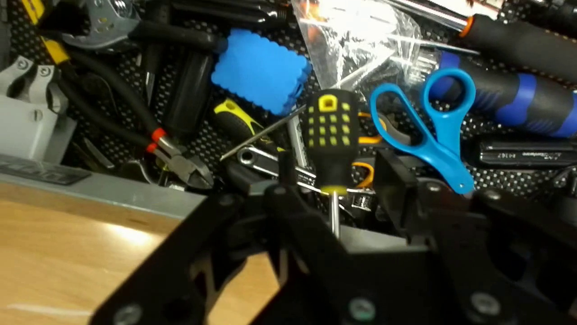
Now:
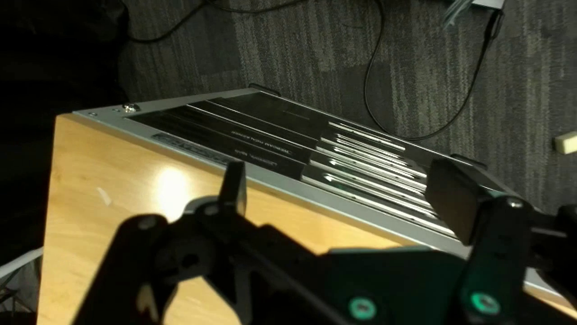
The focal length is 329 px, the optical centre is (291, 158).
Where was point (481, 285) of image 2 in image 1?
on the gripper
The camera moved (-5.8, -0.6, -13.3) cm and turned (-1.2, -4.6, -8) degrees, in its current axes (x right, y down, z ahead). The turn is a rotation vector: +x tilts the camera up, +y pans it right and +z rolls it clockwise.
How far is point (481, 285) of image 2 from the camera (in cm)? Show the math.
Match in image 1: it moves with the camera, so can't triangulate
Depth by eye ≈ 7.5 cm
